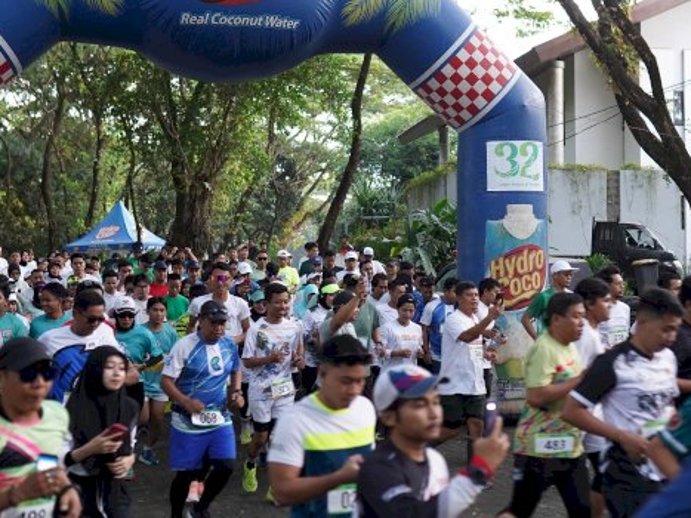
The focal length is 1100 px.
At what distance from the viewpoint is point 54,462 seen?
4.59m

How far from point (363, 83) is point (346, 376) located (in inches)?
763

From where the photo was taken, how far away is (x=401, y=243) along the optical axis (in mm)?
23449

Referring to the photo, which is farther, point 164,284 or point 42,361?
point 164,284

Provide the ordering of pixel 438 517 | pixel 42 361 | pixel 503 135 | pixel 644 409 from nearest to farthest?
pixel 438 517
pixel 42 361
pixel 644 409
pixel 503 135

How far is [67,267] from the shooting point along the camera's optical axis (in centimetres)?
1957

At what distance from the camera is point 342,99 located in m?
23.9

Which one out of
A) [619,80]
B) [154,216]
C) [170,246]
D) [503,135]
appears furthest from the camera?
[154,216]

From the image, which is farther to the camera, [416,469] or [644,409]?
[644,409]

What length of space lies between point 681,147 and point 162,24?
7.28 m

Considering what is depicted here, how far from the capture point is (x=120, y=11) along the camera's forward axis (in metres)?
11.6

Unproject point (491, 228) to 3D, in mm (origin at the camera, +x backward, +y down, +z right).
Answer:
(-12483, -348, 1678)

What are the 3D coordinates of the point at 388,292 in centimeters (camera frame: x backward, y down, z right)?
(-1268, 38, 50)

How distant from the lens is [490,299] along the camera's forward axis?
10.6 meters

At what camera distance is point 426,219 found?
2273 cm

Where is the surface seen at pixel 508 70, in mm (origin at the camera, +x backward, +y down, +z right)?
(-12390, -2151, 1853)

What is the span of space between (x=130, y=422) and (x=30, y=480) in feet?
8.72

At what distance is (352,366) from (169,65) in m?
8.32

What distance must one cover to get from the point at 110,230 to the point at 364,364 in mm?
24206

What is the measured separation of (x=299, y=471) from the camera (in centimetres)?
446

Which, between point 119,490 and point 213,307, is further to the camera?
point 213,307

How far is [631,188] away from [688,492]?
88.4 ft

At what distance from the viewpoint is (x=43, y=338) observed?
797 cm
